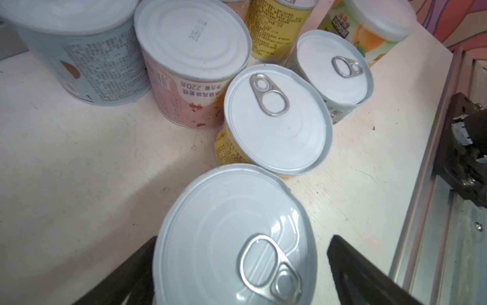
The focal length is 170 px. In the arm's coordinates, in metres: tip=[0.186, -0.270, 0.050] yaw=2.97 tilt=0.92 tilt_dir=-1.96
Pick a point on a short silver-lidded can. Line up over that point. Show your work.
Short silver-lidded can: at (325, 59)
Going straight down, the gripper lands at: (243, 248)
Gap right in the image ≈ 0.066 m
Gap up in the image ≈ 0.131 m
Image right, in the arm's axes = (cos(yaw), sin(yaw)) = (cos(2.97), sin(2.97)) = (-0.985, 0.171)
Image up, in the arm's axes = (-sin(yaw), cos(yaw)) = (-0.171, -0.985)
Move = gap right * image right + gap up * image up = 0.066 * (-0.985, 0.171) + 0.131 * (-0.171, -0.985) = (-0.087, -0.118) m
New position = tip + move = (0.186, -0.270) + (-0.087, -0.118) = (0.099, -0.388) m
Distance to move = sqrt((-0.087)^2 + (-0.118)^2) = 0.147 m
Lined up to begin with (within 0.02 m)? 0.147 >= 0.02, so no
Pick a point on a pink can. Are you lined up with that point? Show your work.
Pink can: at (193, 36)
Going straight down, the gripper lands at: (243, 248)
Gap right in the image ≈ -0.041 m
Gap up in the image ≈ 0.118 m
Image right, in the arm's axes = (cos(yaw), sin(yaw)) = (cos(2.97), sin(2.97)) = (-0.985, 0.171)
Image up, in the arm's axes = (-sin(yaw), cos(yaw)) = (-0.171, -0.985)
Move = gap right * image right + gap up * image up = -0.041 * (-0.985, 0.171) + 0.118 * (-0.171, -0.985) = (0.020, -0.123) m
New position = tip + move = (0.186, -0.270) + (0.020, -0.123) = (0.206, -0.393) m
Distance to move = sqrt(0.020^2 + (-0.123)^2) = 0.125 m
Lined up (within 0.02 m)? 0.125 >= 0.02, so no
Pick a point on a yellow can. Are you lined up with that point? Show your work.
Yellow can: at (276, 18)
Going straight down, the gripper lands at: (243, 248)
Gap right in the image ≈ 0.030 m
Gap up in the image ≈ 0.184 m
Image right, in the arm's axes = (cos(yaw), sin(yaw)) = (cos(2.97), sin(2.97)) = (-0.985, 0.171)
Image up, in the arm's axes = (-sin(yaw), cos(yaw)) = (-0.171, -0.985)
Move = gap right * image right + gap up * image up = 0.030 * (-0.985, 0.171) + 0.184 * (-0.171, -0.985) = (-0.061, -0.176) m
New position = tip + move = (0.186, -0.270) + (-0.061, -0.176) = (0.125, -0.446) m
Distance to move = sqrt((-0.061)^2 + (-0.176)^2) = 0.186 m
Lined up (within 0.02 m)? 0.186 >= 0.02, so no
